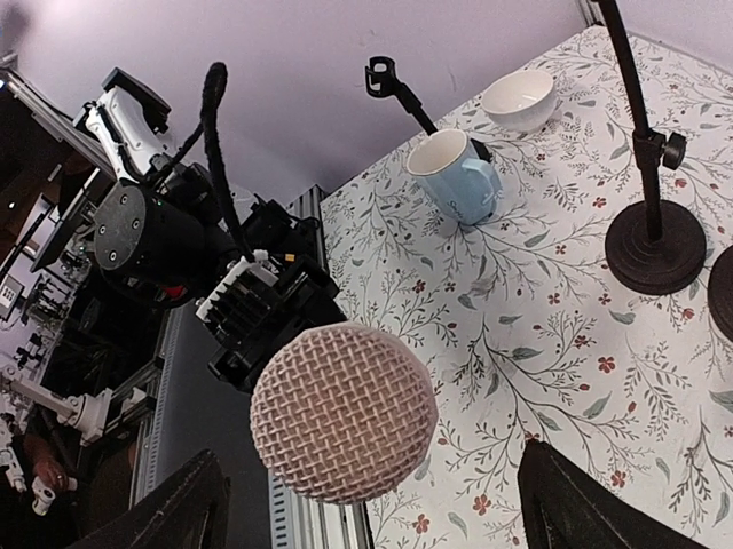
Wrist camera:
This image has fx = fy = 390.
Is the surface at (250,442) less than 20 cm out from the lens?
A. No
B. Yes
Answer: A.
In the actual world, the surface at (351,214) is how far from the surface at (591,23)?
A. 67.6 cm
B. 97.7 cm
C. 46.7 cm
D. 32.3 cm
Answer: A.
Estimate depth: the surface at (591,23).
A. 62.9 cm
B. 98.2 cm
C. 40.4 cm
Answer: A.
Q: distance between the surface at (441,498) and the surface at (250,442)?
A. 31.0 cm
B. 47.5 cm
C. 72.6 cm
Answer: A.
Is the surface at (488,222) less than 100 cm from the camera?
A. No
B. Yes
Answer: B.
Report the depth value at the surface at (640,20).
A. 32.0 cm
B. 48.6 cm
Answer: B.
